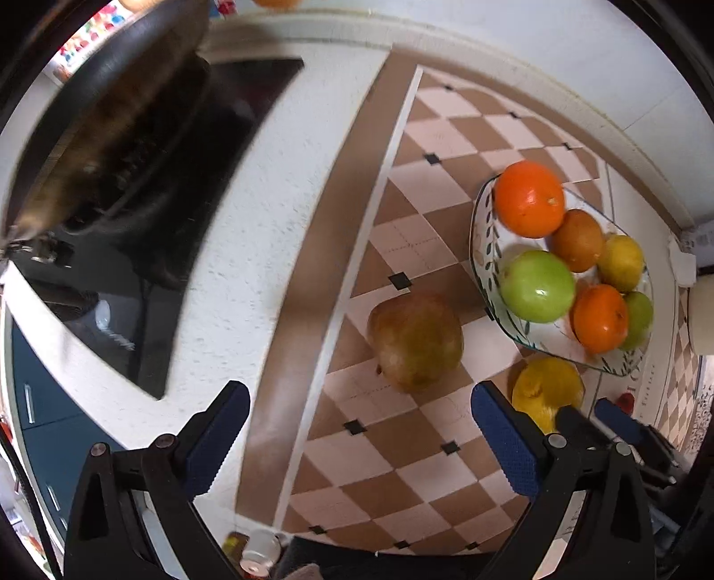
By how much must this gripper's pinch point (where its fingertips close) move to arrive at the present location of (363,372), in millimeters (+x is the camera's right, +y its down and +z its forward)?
(3, 18, 73)

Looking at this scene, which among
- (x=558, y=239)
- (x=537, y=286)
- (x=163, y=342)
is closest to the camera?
(x=537, y=286)

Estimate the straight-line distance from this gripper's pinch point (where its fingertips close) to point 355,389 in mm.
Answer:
79

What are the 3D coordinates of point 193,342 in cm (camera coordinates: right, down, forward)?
(-14.3, 3.4, 20.4)

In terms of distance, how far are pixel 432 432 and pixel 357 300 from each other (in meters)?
0.124

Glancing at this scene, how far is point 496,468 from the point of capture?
197 mm

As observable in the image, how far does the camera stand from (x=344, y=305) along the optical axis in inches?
8.17

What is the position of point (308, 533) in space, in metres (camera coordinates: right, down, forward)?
(-0.048, 0.220, 0.189)

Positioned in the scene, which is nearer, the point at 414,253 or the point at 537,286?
the point at 537,286

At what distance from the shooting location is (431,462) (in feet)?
0.648

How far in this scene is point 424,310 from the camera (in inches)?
5.96

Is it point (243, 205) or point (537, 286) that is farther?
point (243, 205)

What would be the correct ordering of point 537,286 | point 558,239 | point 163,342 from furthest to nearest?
1. point 163,342
2. point 558,239
3. point 537,286

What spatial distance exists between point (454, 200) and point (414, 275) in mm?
79

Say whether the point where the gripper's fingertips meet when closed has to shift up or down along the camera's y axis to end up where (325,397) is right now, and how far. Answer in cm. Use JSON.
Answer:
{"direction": "down", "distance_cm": 3.8}

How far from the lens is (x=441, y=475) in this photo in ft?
0.645

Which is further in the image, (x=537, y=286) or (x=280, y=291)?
(x=280, y=291)

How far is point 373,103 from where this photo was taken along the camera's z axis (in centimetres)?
22.4

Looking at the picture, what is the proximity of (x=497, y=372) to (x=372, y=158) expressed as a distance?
21.5 centimetres

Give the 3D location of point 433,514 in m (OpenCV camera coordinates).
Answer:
(0.070, 0.198, 0.192)

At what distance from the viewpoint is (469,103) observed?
0.745 feet

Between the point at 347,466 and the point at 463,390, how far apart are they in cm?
11.4

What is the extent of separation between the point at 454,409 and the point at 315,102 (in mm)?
318

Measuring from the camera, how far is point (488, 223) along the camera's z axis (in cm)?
19.9

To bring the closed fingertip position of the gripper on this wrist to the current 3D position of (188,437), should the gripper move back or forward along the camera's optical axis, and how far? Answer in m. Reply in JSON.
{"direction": "back", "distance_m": 0.064}

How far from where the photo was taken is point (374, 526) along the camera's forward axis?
191 millimetres

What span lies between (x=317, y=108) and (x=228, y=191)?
0.123 meters
